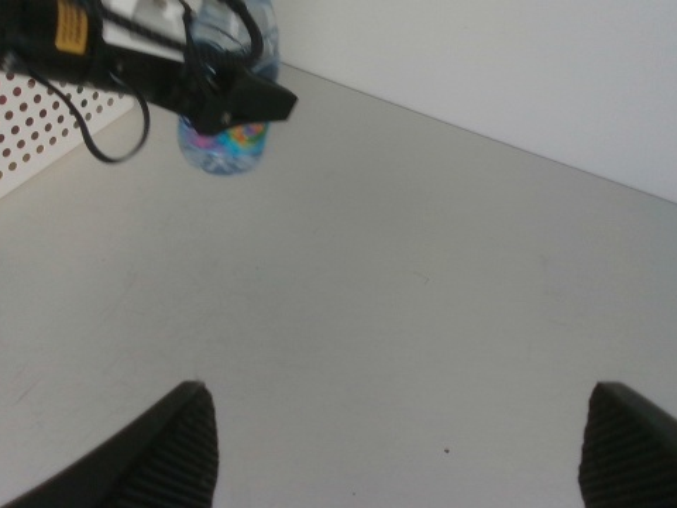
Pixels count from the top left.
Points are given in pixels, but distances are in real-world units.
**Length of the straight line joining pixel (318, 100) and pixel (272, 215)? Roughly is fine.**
~20cm

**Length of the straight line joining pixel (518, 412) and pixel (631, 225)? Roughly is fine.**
~24cm

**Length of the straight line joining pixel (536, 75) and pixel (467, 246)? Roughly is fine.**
~18cm

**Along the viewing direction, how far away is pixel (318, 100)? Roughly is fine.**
It's 74cm away.

